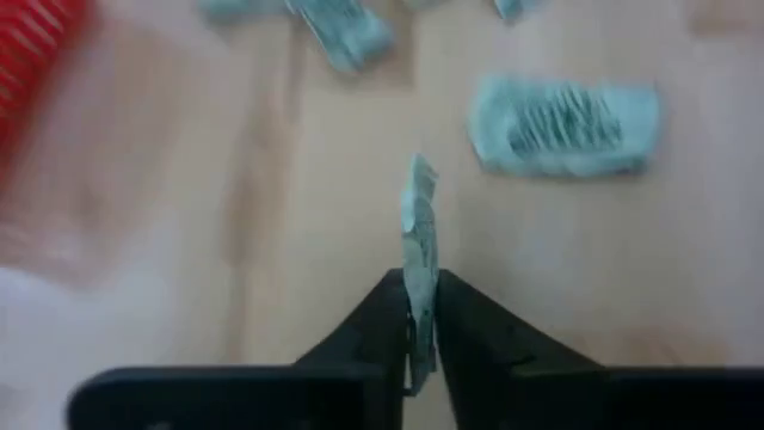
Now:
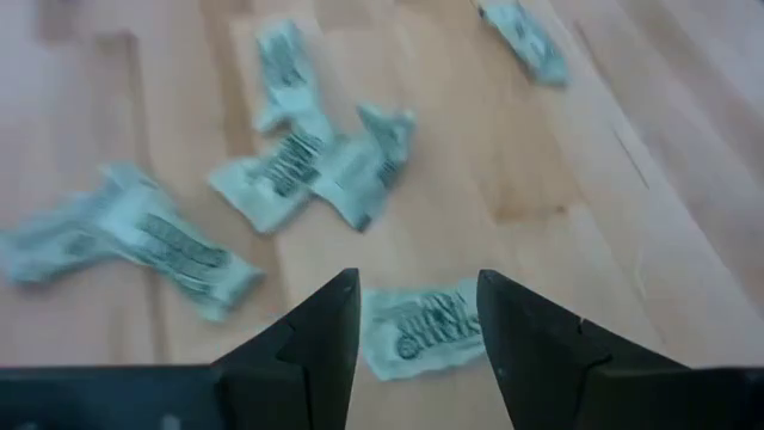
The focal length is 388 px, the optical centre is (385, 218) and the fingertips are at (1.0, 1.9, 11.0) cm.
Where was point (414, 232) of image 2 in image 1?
[570, 31]
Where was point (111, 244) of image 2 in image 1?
out of view
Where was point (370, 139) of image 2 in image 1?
out of view
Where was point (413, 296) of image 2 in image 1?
[545, 87]
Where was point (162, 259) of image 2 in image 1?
[312, 9]
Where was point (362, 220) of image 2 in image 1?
[512, 8]
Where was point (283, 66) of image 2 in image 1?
out of view
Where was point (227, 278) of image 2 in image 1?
[358, 29]
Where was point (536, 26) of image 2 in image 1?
out of view
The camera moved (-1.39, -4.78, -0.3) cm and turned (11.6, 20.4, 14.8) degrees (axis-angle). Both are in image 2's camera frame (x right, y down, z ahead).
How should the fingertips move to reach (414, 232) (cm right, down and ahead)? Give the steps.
Same point in image 1: (570, 31)
Lens distortion: small
Corrected for the turn = (570, 31) rotated by (-11.6, -20.4, -14.8) degrees = (378, 112)
Parallax in y = 112 - 232 = -120 px
Pixels from centre = 112 - 218 = -106 px
Depth = (focal length * move down - pixels from centre * move ahead) / parallax = (388 * (-4.78) - (-106) * (-0.3)) / (-120) = (-1854.64 - 31.8) / (-120) = -1886.44 / (-120) = 15.7 cm
Right of the camera = (x - centre x) * depth / focal length = (414 - 385) * 15.7 / 388 = 1.2 cm
Down from the camera = (y - centre y) * depth / focal length = (232 - 218) * 15.7 / 388 = 0.6 cm
Offset = (right, down, depth) - fingertips = (1.2, 0.6, 15.7) - (1.0, 1.9, 11.0) = (0.2, -1.3, 4.7) cm
Between the fingers? no
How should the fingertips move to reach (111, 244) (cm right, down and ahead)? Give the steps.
Same point in image 1: out of view, so can't triangulate
Estimated depth ≈ 13.3 cm
Right of the camera = (x - centre x) * depth / focal length = (111 - 385) * 13.3 / 388 = -9.4 cm
Down from the camera = (y - centre y) * depth / focal length = (244 - 218) * 13.3 / 388 = 0.9 cm
Offset = (right, down, depth) - fingertips = (-9.4, 0.9, 13.3) - (1.0, 1.9, 11.0) = (-10.4, -1.0, 2.3) cm
Between the fingers? no
